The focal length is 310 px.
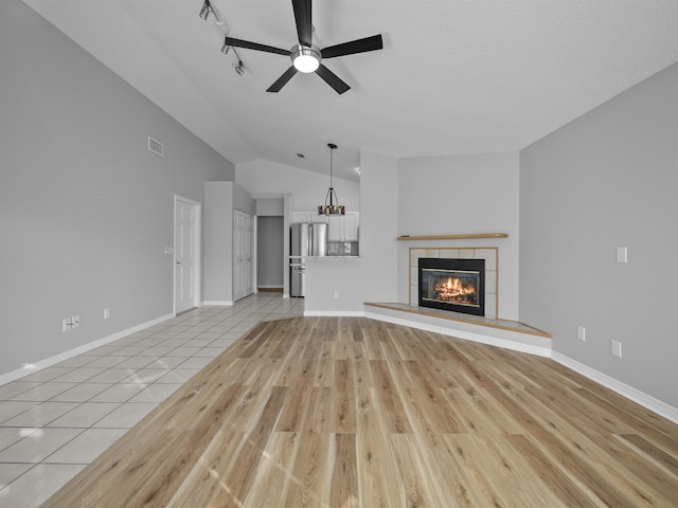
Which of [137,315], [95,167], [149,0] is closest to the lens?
[149,0]

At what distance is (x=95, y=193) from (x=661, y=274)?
533 centimetres

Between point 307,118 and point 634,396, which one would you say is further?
point 307,118

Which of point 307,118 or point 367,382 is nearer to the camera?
point 367,382

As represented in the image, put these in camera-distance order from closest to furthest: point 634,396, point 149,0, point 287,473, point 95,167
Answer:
point 287,473, point 634,396, point 149,0, point 95,167

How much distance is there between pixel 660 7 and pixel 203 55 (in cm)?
397

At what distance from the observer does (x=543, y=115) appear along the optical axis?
3162mm

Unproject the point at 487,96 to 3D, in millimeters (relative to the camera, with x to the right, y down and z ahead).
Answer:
(1477, -1561, 3092)

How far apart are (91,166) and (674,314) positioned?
5.45m

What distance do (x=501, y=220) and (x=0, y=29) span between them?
5.44m

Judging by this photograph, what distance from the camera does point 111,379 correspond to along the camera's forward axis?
2705mm

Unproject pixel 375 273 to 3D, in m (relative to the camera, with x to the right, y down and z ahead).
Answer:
(0.61, 0.33, 5.21)

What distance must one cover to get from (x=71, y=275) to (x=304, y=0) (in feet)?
11.2

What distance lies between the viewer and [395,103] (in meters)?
3.56

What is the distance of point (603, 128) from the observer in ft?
8.97

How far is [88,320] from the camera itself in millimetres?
3477

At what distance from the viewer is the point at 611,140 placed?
2.65 m

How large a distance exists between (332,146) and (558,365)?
177 inches

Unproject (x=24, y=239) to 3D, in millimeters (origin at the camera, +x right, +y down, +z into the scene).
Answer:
(-2797, -127, 2775)

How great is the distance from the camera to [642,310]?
7.79 feet

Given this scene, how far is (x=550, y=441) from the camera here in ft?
6.00

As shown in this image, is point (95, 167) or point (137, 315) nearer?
point (95, 167)

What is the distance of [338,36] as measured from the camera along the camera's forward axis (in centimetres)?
273
